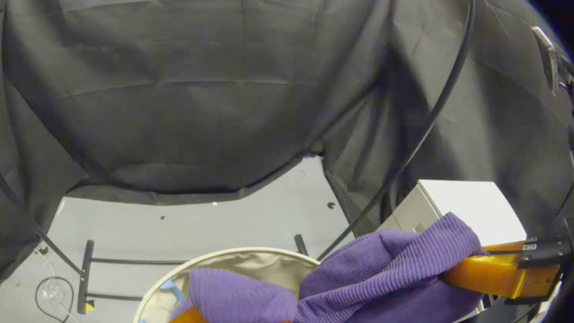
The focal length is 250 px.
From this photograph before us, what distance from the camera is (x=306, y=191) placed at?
118.7cm

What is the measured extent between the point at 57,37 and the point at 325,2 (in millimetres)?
1003

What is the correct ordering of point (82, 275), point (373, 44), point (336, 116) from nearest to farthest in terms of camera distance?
point (82, 275), point (373, 44), point (336, 116)

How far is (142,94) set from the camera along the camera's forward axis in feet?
2.36

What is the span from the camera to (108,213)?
73.6cm

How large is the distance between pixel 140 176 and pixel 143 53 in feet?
1.80

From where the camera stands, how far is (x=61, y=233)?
0.58m

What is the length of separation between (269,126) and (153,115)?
46.9 cm

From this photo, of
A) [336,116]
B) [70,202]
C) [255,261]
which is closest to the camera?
[255,261]

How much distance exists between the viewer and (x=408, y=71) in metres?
0.95

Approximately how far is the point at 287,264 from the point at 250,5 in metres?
0.89

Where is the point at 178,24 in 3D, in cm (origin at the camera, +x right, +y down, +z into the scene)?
(-31.8, -52.5, 64.6)

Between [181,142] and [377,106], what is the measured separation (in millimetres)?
963

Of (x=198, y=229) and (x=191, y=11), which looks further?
(x=198, y=229)

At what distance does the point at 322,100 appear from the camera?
3.741 ft

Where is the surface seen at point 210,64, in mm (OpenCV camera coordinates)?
(-245, -386, 774)

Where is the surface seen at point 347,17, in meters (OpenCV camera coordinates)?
(0.311, -0.695, 0.886)

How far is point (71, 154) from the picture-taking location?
0.71m

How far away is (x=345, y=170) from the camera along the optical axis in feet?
4.26

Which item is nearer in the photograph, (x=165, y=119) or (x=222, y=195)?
(x=165, y=119)

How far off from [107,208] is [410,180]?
1292mm

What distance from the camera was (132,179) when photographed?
854mm
